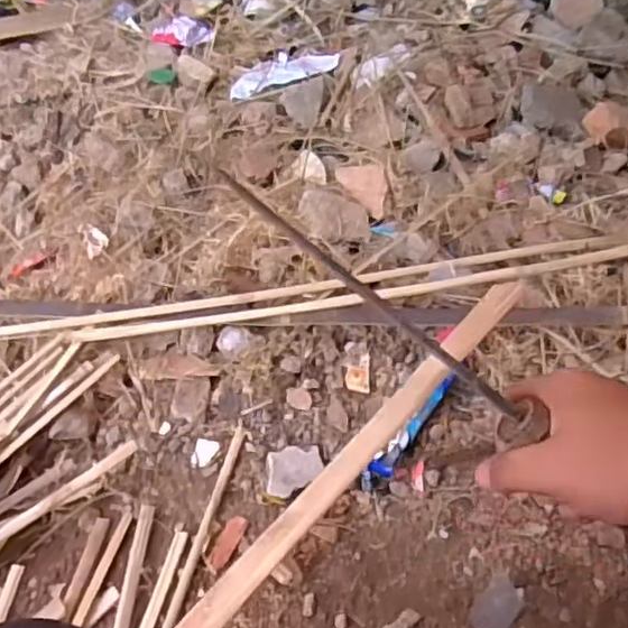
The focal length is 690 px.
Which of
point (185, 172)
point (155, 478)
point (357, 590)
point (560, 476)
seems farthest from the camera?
point (185, 172)

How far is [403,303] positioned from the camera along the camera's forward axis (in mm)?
935

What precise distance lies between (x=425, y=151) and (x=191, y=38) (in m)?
0.489

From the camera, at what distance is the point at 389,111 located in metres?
1.100

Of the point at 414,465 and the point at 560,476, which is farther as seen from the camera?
the point at 414,465

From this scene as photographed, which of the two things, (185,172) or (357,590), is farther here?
(185,172)

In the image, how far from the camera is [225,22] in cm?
126.9

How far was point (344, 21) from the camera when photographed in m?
1.254

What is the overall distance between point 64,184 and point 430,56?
616 millimetres

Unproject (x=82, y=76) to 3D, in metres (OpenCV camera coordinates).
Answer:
(-0.398, -0.409, 1.211)

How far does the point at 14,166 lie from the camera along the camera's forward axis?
1103mm

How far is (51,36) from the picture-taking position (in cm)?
127.3

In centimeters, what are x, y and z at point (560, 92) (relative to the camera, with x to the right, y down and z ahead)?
(38.5, -34.6, 106.7)

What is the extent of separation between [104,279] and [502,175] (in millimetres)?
586

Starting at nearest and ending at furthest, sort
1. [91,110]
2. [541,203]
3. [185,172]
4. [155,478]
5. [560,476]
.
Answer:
[560,476], [155,478], [541,203], [185,172], [91,110]

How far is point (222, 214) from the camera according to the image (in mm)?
991

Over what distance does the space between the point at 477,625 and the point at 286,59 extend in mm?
941

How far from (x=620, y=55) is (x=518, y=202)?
0.391 metres

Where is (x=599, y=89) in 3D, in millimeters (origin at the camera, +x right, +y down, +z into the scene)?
(469, -370, 1119)

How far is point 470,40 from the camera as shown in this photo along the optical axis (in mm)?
1182

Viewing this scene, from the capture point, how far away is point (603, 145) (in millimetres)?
1011

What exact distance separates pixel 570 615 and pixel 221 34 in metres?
1.087

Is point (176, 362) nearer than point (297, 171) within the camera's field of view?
Yes
